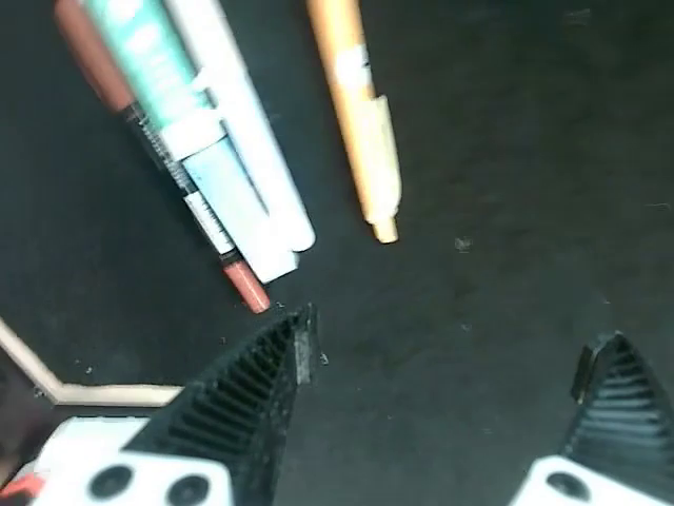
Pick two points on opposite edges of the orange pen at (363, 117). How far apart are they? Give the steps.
True size: about 2.2 cm
Endpoints: (339, 124), (389, 110)
Size in pixels = sqrt((389 - 339)^2 + (124 - 110)^2) = 52 px
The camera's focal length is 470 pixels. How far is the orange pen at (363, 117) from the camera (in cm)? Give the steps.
Distance from the camera = focal length * true size / size in pixels = 470 * 2.2 / 52 = 19.9 cm
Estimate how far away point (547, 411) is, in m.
0.25
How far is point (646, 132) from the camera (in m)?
0.21
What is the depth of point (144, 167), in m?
0.21
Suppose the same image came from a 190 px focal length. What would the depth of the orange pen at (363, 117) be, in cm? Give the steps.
Distance from the camera = focal length * true size / size in pixels = 190 * 2.2 / 52 = 8.0 cm
